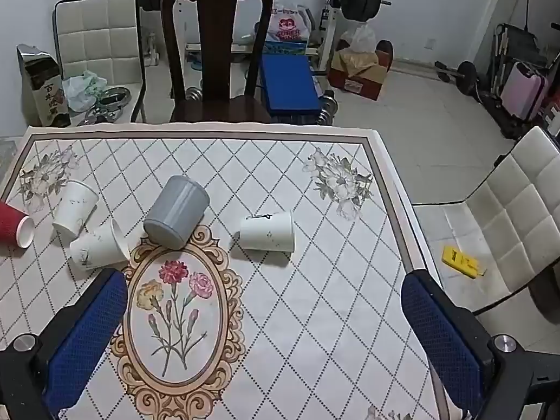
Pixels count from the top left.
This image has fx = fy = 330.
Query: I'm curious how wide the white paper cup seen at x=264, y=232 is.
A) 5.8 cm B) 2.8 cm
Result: A)
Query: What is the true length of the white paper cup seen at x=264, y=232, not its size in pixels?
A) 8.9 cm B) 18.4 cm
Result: A)
